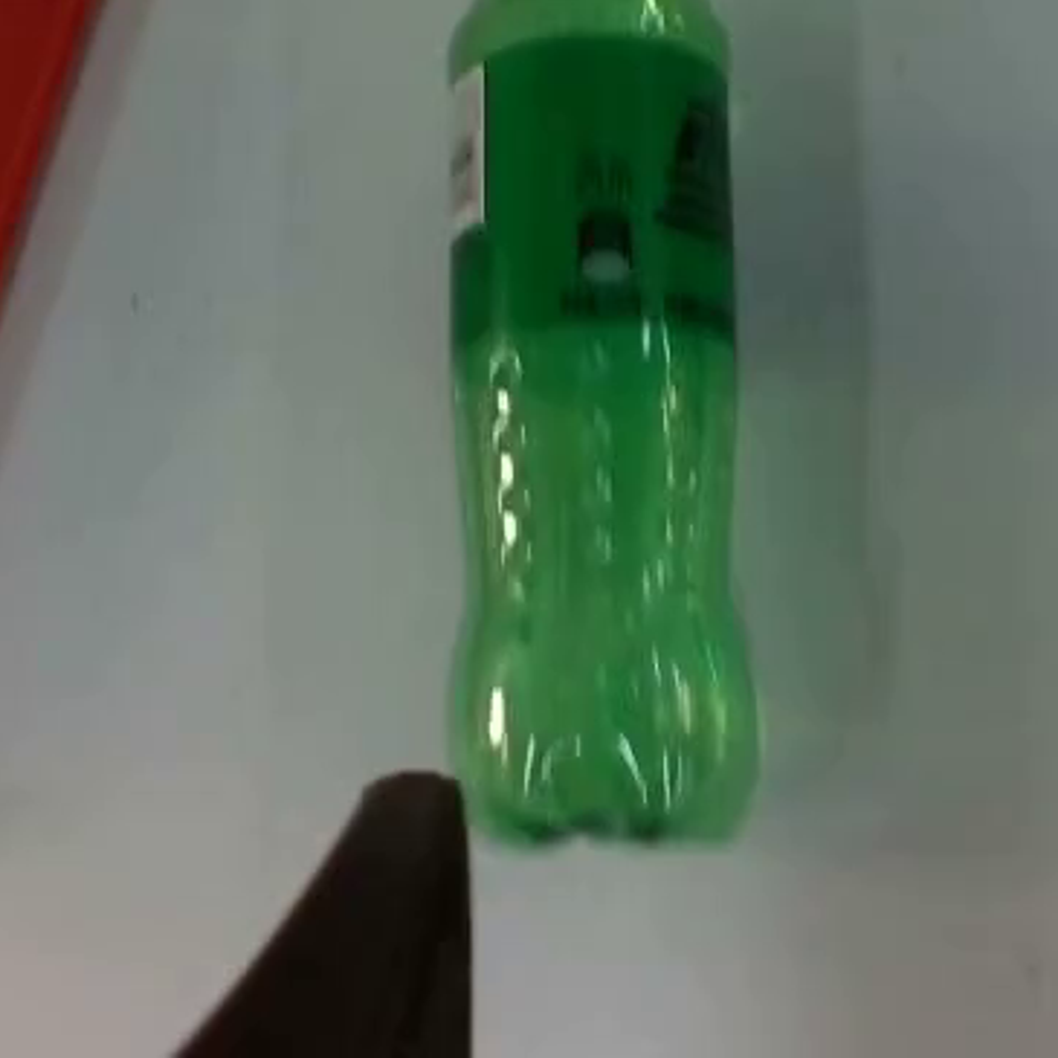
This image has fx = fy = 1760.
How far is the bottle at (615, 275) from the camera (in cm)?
36.1
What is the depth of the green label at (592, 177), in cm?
37.0
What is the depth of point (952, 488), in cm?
38.8
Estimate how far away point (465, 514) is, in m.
0.364
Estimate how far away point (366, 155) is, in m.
0.421
